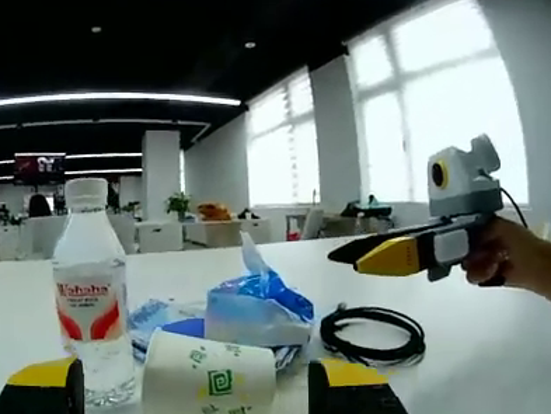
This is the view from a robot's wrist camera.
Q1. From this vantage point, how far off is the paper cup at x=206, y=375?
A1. 0.158 m

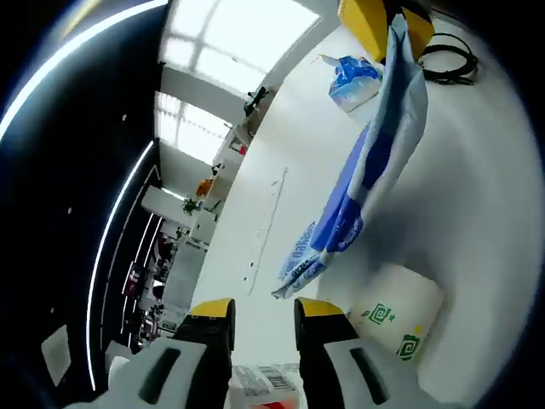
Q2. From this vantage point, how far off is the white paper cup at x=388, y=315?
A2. 0.110 m

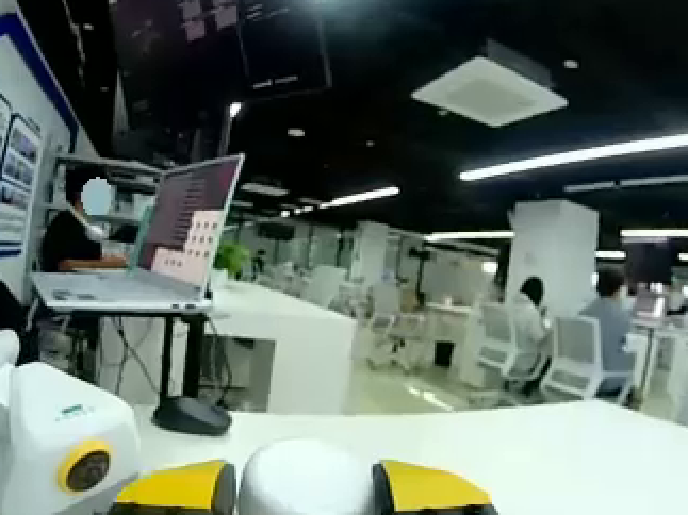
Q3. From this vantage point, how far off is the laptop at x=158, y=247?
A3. 0.834 m

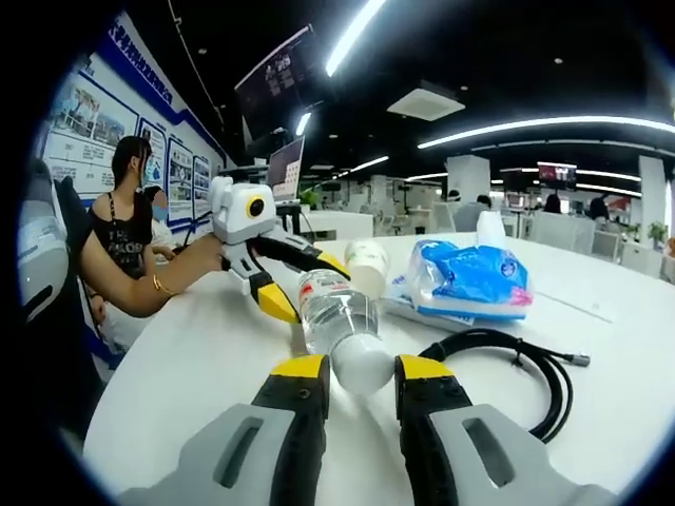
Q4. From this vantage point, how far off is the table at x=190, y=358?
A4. 0.157 m

